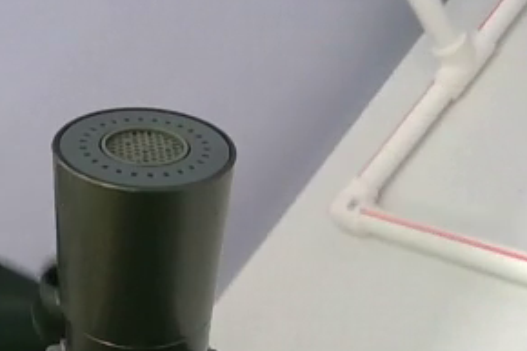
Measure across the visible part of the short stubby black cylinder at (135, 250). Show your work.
Actual span ≈ 2.6 cm
Edge pixels: (59, 250), (220, 250)
Apparent span = 220 - 59 = 161 px
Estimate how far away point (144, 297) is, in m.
0.112
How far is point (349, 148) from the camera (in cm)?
77.6
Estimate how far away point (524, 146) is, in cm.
61.3
